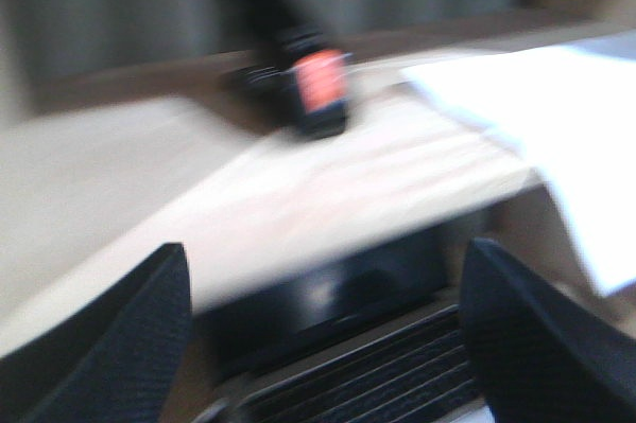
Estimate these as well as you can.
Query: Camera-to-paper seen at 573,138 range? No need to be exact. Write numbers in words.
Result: three hundred twelve millimetres
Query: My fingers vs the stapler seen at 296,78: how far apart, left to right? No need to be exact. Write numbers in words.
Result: left: fourteen millimetres
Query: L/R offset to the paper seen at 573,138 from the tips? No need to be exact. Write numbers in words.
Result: right: one hundred fifty millimetres
